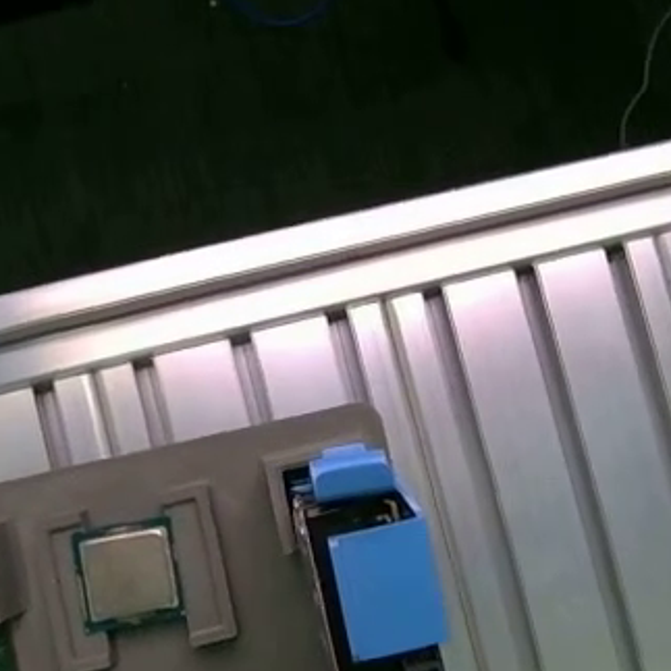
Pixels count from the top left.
**Would pulling the processor chip @ (127, 576) toward the disk mean dragging it to the right in the image?**
yes

**With x increasing to the right across the image, is the x-coordinate of the processor chip @ (127, 576) greater than that of the disk?**
no

**Does the disk fail to be nearer the camera than the processor chip @ (127, 576)?**
no

